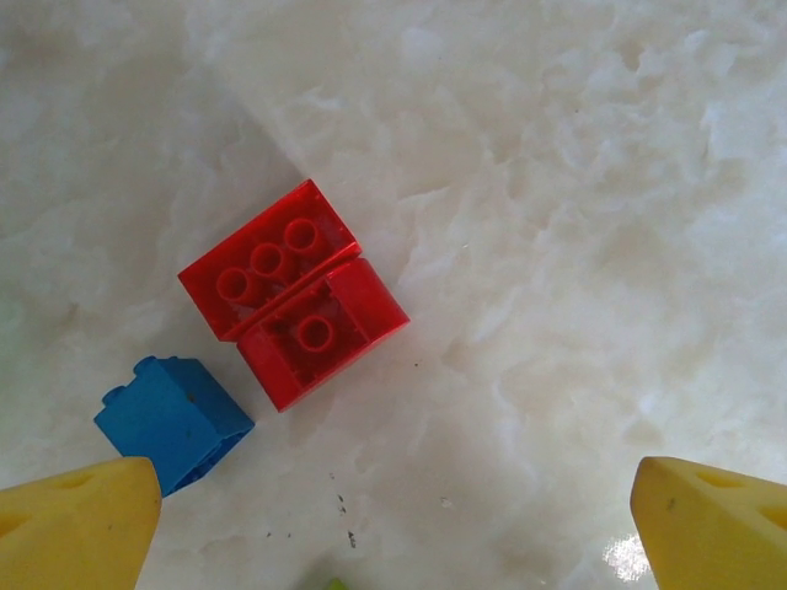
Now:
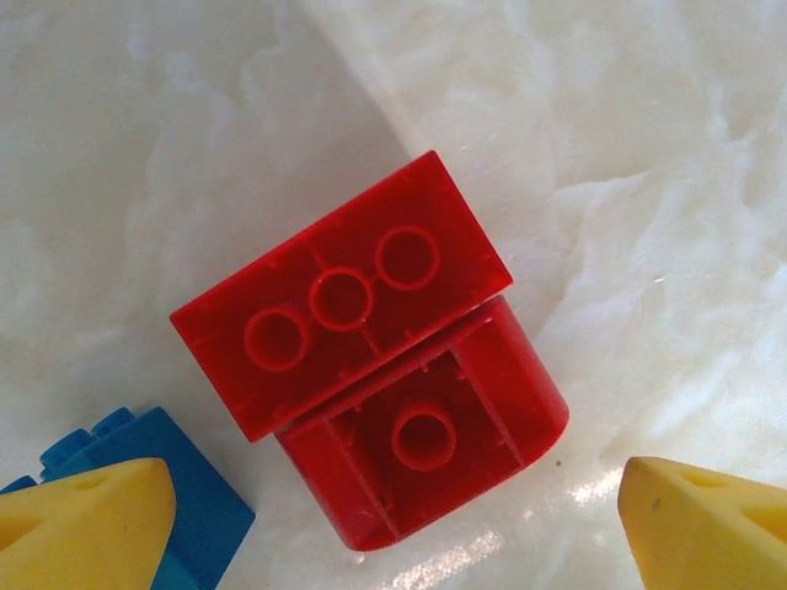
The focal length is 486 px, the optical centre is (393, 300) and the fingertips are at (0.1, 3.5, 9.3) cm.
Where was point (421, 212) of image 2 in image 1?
[306, 210]
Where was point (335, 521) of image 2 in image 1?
[267, 389]
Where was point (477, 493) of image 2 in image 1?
[347, 363]
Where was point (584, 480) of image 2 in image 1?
[434, 376]
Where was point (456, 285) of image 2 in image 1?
[327, 247]
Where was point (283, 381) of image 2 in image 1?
[238, 307]
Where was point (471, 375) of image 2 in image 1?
[337, 294]
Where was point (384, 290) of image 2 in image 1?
[290, 253]
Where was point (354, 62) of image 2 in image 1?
[281, 143]
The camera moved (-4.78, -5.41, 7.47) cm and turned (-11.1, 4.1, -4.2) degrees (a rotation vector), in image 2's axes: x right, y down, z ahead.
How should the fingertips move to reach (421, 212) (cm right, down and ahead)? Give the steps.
In image 1: (306, 210)
Lens distortion: small
With the camera's turn undone = (306, 210) rotated by (11.1, -4.1, 4.2) degrees = (274, 97)
Shift in x = 274 − 421 = -147 px
Pixels from centre = 274 − 393 = -119 px
Depth = (focal length × move right − pixels from centre × move ahead) ÷ shift = (486 × (-4.78) − (-119) × 7.47) ÷ (-147) = (-2323.08 − (-888.93)) ÷ (-147) = -1434.15 ÷ (-147) = 9.8 cm
Right of the camera = (x − centre x) × depth ÷ focal length = (421 − 393) × 9.8 ÷ 486 = 0.6 cm
Down from the camera = (y − centre y) × depth ÷ focal length = (212 − 300) × 9.8 ÷ 486 = -1.8 cm
Offset = (right, down, depth) − fingertips = (0.6, -1.8, 9.8) − (0.1, 3.5, 9.3) = (0.5, -5.3, 0.5) cm
Between the fingers? no
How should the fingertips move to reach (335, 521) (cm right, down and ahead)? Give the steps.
In image 1: (267, 389)
Lens distortion: small
With the camera's turn undone = (267, 389) rotated by (11.1, -4.1, 4.2) degrees = (228, 284)
Shift in y = 284 − 521 = -237 px
Pixels from centre = 284 − 300 = -16 px
Depth = (focal length × move down − pixels from centre × move ahead) ÷ shift = (486 × (-5.41) − (-16) × 7.47) ÷ (-237) = (-2629.26 − (-119.52)) ÷ (-237) = -2509.74 ÷ (-237) = 10.6 cm
Right of the camera = (x − centre x) × depth ÷ focal length = (335 − 393) × 10.6 ÷ 486 = -1.3 cm
Down from the camera = (y − centre y) × depth ÷ focal length = (521 − 300) × 10.6 ÷ 486 = 4.8 cm
Offset = (right, down, depth) − fingertips = (-1.3, 4.8, 10.6) − (0.1, 3.5, 9.3) = (-1.4, 1.3, 1.3) cm
Between the fingers? maybe
